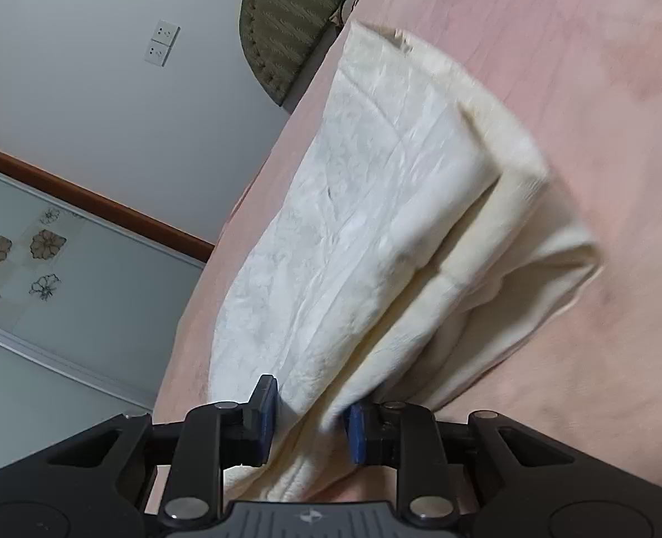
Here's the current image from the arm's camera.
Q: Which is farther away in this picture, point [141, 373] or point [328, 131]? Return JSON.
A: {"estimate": "point [141, 373]"}
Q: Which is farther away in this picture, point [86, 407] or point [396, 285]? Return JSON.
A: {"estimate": "point [86, 407]"}
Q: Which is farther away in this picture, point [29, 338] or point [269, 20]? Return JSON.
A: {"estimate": "point [269, 20]"}
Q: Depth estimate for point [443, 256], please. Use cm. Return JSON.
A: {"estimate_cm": 10.3}
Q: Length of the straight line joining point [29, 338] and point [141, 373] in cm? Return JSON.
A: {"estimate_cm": 40.3}
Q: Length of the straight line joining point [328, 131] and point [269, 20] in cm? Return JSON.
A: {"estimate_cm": 130.4}
